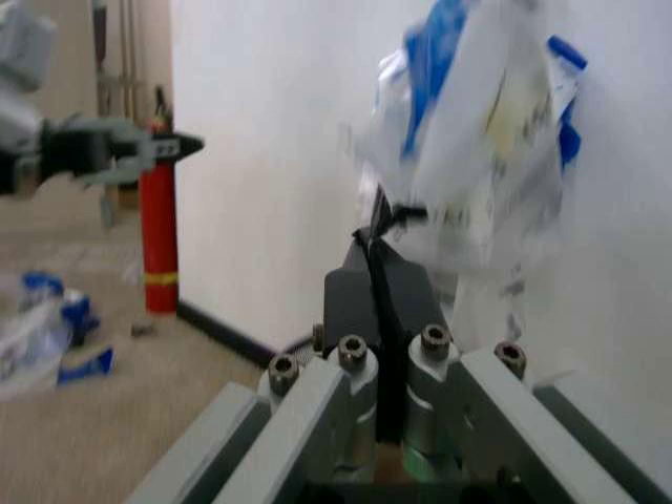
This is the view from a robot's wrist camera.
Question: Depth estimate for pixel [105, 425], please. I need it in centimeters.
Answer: Approximately 63.4 centimeters

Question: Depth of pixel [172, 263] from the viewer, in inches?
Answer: Approximately 39.6 inches

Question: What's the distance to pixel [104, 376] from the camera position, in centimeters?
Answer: Approximately 75.8 centimeters

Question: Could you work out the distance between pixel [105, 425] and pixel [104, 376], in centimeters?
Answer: Approximately 15.5 centimeters

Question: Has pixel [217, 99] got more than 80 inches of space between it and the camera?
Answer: No

